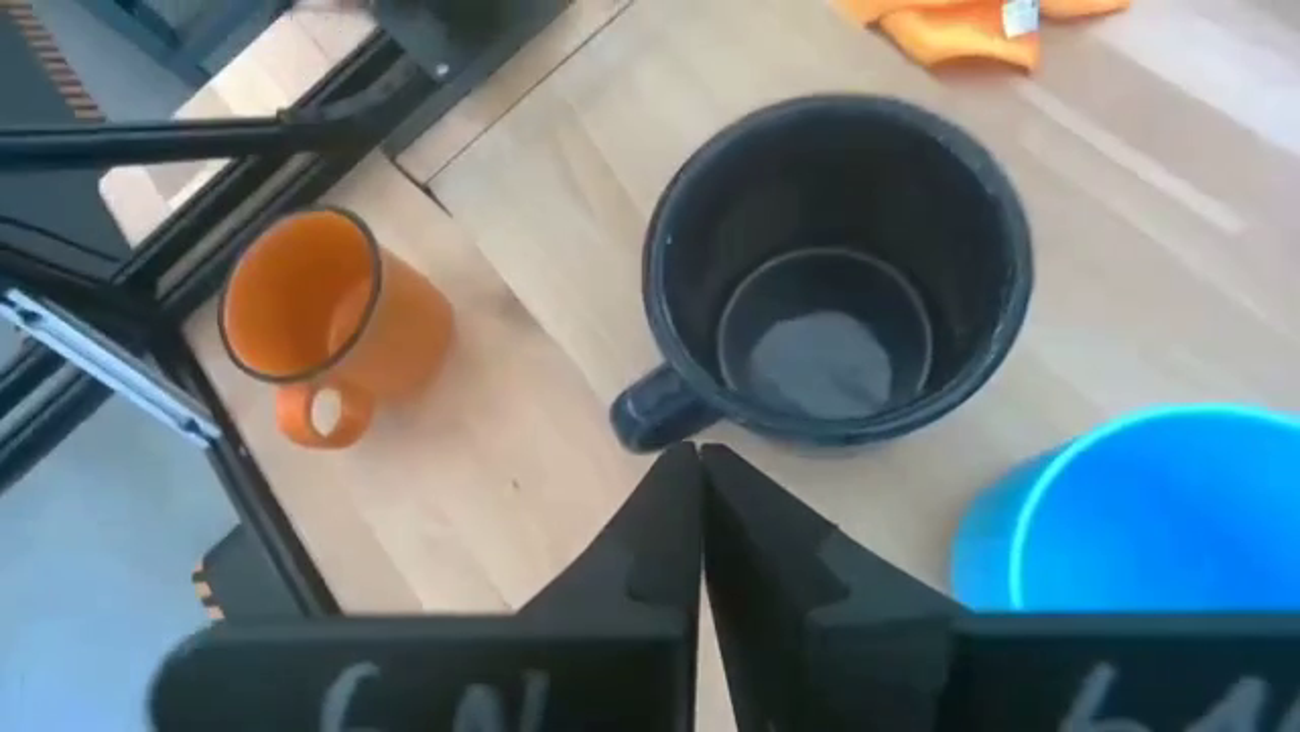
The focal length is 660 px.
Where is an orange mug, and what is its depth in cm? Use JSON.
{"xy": [336, 318], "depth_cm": 47.4}
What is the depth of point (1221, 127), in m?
0.389
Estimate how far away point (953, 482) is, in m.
0.233
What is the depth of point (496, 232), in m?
0.314
